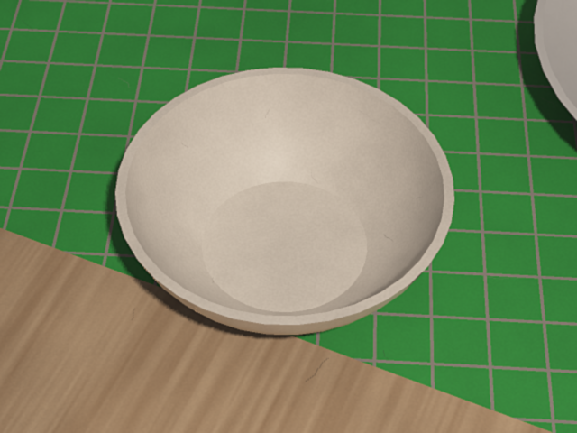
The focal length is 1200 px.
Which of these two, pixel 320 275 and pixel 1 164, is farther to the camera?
pixel 1 164

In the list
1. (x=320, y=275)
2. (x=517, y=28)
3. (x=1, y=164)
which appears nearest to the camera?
(x=320, y=275)

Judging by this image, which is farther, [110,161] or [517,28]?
[517,28]

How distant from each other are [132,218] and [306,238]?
0.199 feet

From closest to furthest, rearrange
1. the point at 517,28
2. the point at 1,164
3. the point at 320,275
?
the point at 320,275 < the point at 1,164 < the point at 517,28

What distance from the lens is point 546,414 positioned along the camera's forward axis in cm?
35.5

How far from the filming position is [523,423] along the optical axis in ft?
1.157

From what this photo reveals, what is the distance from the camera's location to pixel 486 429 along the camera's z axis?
0.351 m

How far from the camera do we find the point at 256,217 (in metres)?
0.396

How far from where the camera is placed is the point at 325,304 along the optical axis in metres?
0.374

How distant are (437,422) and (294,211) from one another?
0.088 metres

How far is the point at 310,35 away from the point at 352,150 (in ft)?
0.249

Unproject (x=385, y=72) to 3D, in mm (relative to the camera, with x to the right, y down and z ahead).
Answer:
(36, -54, 447)

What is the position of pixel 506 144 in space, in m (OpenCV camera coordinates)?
(0.077, -0.025, 0.424)

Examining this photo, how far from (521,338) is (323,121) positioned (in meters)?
0.098

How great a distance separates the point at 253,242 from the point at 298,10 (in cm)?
12.0

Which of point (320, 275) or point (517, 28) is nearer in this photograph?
point (320, 275)

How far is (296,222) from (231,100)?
46mm

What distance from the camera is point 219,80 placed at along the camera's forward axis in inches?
15.55

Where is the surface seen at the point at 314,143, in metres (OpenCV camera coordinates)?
(0.009, -0.025, 0.405)

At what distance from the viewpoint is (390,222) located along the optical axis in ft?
1.272

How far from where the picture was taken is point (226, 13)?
0.467m

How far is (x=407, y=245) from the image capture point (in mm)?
375
